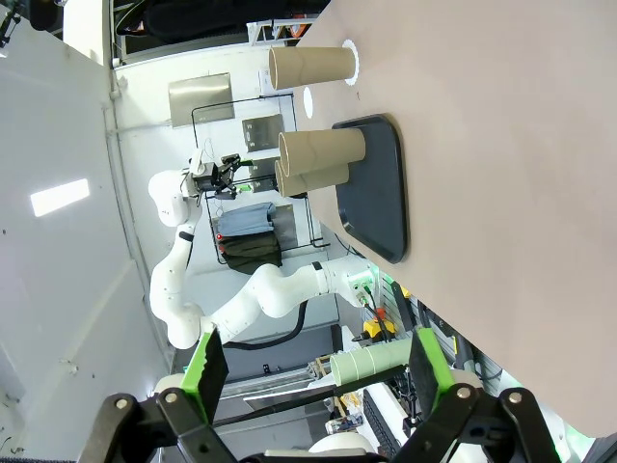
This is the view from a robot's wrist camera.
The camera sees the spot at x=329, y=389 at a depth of 2.7 feet.
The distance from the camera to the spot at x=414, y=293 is 1.9 feet.
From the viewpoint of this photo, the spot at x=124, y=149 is 12.1 feet away.
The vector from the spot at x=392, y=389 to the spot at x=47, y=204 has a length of 8.6 feet.
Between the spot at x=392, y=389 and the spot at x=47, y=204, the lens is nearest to the spot at x=392, y=389.
